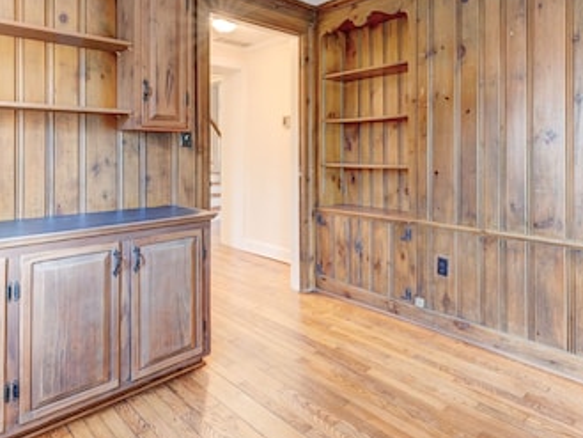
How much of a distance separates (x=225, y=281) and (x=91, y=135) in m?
2.14

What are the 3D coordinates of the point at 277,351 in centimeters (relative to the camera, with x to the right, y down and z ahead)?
(-4, 79, 284)

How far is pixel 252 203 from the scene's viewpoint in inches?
219

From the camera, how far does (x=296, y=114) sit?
3.75 meters

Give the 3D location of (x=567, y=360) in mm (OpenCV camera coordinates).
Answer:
(1543, 792, 2218)

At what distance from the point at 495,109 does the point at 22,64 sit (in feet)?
8.51

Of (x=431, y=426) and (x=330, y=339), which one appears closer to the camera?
(x=431, y=426)

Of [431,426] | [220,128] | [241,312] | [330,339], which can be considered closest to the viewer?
[431,426]

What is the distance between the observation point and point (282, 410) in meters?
2.24

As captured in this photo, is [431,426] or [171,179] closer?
[431,426]

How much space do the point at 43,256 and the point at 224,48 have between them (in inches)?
149

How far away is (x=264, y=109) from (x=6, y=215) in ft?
10.3

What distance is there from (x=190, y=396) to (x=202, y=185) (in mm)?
1323

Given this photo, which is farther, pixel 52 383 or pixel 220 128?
pixel 220 128

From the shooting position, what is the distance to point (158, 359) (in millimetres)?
2523

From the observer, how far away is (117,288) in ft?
7.70

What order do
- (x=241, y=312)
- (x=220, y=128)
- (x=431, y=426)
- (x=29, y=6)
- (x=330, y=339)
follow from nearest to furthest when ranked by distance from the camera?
(x=431, y=426) < (x=29, y=6) < (x=330, y=339) < (x=241, y=312) < (x=220, y=128)

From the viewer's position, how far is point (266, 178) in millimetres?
5262

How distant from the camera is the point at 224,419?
87.8 inches

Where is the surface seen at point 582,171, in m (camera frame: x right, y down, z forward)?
(1.58, -0.25, 2.02)

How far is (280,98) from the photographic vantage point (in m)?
4.85

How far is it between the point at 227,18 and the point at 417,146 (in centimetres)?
170

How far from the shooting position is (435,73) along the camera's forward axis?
108 inches
